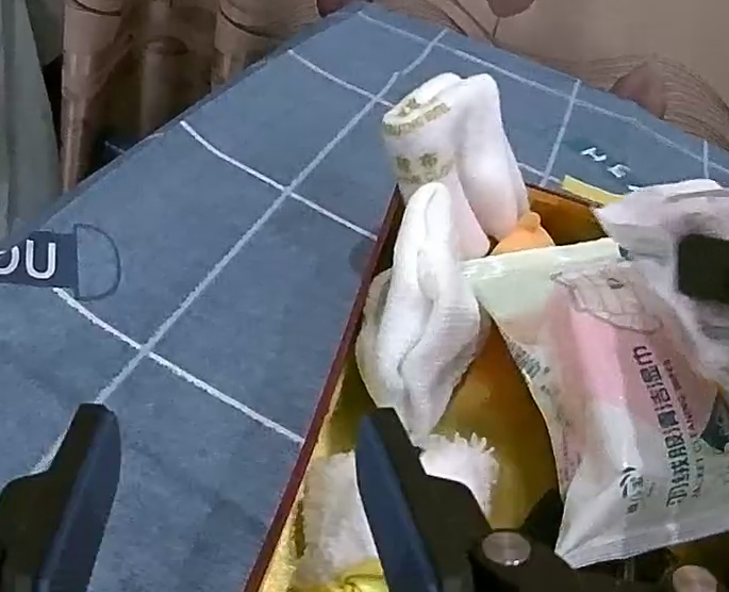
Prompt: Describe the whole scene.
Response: A box with a gold-coloured inside sits on a blue surface marked with a grid of white lines. It holds white rolled cloths or socks, a fluffy white item, something orange and a pale plastic packet with a pink panel. Dark gripper fingers reach in from the bottom, and brown patterned fabric is visible behind.

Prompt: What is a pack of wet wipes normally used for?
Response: Wiping and cleaning

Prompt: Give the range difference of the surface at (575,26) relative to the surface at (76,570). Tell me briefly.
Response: 0.429 m behind.

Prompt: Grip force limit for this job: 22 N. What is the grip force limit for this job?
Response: 22 N

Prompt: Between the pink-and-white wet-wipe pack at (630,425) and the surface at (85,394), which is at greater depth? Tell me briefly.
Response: The more distant is the surface at (85,394).

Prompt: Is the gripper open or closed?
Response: Open

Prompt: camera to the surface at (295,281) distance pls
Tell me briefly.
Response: Depth: 0.307 m.

